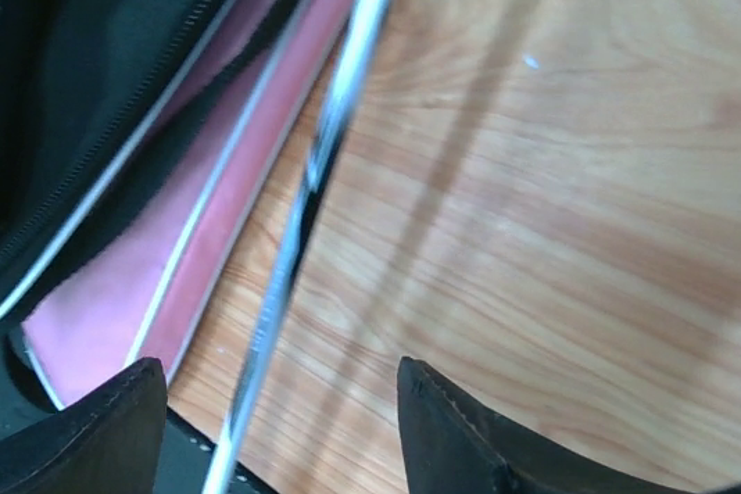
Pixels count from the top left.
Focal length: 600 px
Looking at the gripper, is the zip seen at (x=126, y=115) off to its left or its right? Left
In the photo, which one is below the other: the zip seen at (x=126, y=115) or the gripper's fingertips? The gripper's fingertips
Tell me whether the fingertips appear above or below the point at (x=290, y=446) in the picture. Above
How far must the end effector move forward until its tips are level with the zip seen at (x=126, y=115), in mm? 57 mm
